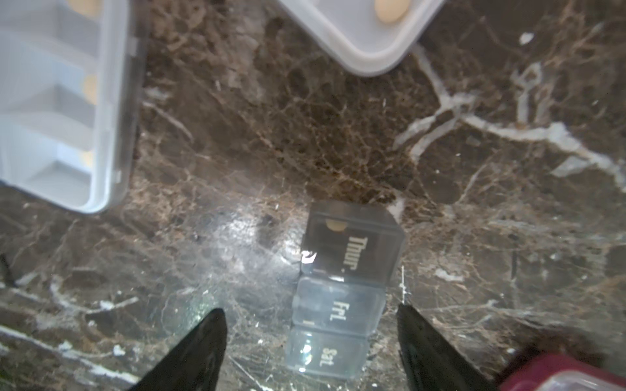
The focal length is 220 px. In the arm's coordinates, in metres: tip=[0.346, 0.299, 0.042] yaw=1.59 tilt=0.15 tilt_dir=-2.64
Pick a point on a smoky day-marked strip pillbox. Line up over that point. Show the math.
Smoky day-marked strip pillbox: pixel (342, 288)
Where the gripper would land: (314, 308)
Gap right in the image ≈ 0.012 m
Gap up in the image ≈ 0.012 m
Image right, in the arm's axes = (cos(yaw), sin(yaw)) = (cos(1.59), sin(1.59)) = (-0.019, 1.000)
Image up, in the arm's axes = (-sin(yaw), cos(yaw)) = (-1.000, -0.019)
Move = gap right × image right + gap up × image up = 0.012 × (-0.019, 1.000) + 0.012 × (-1.000, -0.019) = (-0.012, 0.012) m
Goal = tip + move = (0.346, 0.299) + (-0.012, 0.012) = (0.334, 0.311) m
Length of the move = √((-0.012)² + 0.012²) = 0.017 m
Lined up already (within 0.02 m)? 0.017 < 0.02, so yes
